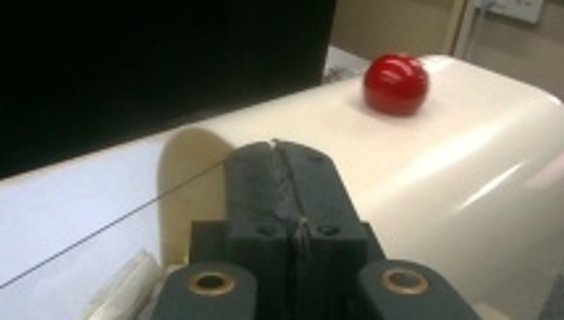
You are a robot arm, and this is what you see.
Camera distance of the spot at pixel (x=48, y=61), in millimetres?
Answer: Somewhere near 799 mm.
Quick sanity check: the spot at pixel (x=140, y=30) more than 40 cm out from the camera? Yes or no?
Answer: Yes
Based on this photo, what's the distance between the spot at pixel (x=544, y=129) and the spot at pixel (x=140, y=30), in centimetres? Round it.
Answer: I get 78 cm.
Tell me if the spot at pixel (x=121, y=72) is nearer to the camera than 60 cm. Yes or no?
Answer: No
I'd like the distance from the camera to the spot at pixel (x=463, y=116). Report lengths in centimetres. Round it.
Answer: Depth: 24 cm.
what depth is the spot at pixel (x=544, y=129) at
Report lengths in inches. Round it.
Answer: The depth is 10 in.
